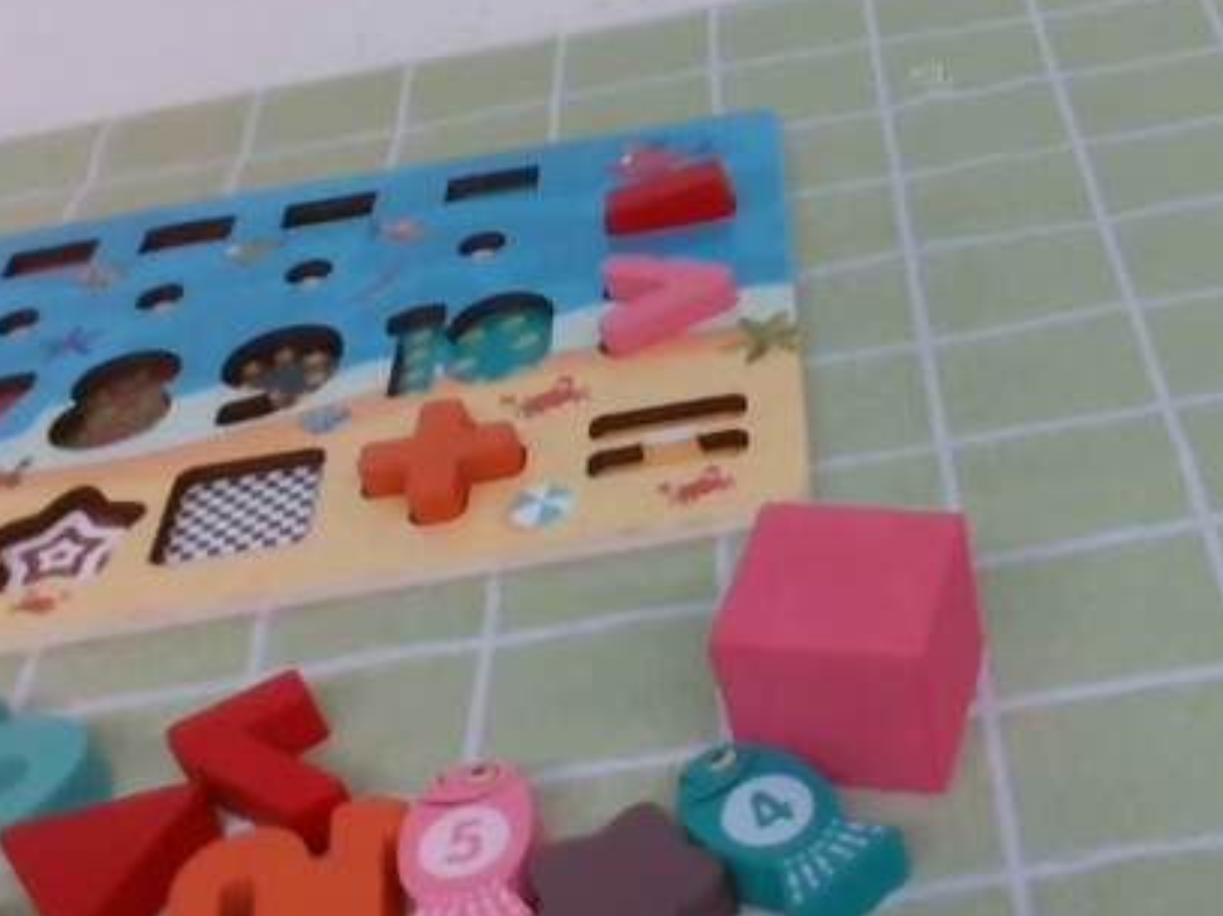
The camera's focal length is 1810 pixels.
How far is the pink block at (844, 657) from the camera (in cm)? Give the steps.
Actual size ≈ 4.9 cm
Edge pixels: (836, 781), (855, 508)
Size in pixels = √((855 − 836)² + (781 − 508)²) = 274 px
Distance from the camera = focal length × actual size ÷ size in pixels = 1810 × 4.9 ÷ 274 = 32.4 cm
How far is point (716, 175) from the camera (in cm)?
48.6
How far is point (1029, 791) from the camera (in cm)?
32.4
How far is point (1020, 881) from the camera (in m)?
0.309
